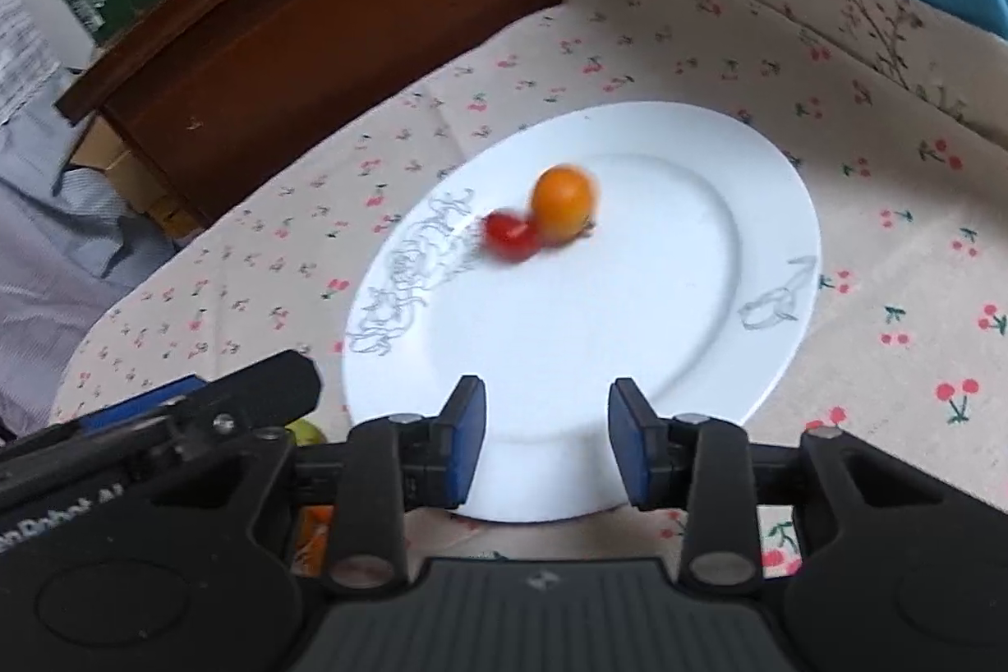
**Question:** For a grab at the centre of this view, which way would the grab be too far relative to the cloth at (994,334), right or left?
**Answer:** left

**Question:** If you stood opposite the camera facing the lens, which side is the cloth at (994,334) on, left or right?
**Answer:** left

